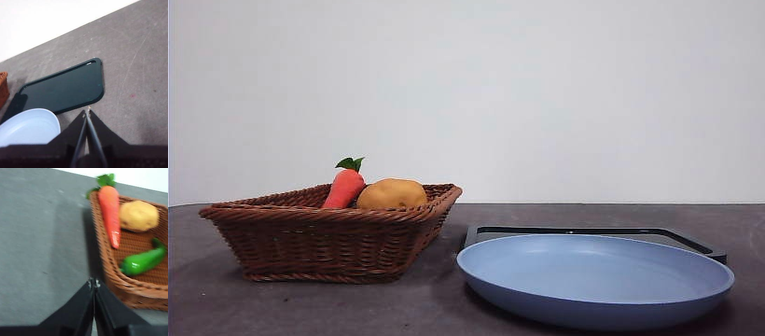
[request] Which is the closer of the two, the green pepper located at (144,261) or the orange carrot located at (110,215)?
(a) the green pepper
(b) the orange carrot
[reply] (a)
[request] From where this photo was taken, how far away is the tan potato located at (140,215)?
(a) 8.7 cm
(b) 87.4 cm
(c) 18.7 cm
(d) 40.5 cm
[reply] (d)
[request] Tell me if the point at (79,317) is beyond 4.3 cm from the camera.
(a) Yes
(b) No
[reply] (a)
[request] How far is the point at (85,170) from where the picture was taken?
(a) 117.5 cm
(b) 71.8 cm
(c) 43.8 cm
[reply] (b)
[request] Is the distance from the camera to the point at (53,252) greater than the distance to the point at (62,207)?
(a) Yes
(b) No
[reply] (b)
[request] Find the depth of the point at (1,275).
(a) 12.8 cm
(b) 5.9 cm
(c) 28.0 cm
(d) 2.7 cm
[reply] (c)
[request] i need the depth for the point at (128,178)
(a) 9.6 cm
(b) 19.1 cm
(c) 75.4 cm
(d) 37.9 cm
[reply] (c)
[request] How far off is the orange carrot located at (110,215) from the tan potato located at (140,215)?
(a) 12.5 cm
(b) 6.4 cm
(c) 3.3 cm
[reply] (b)
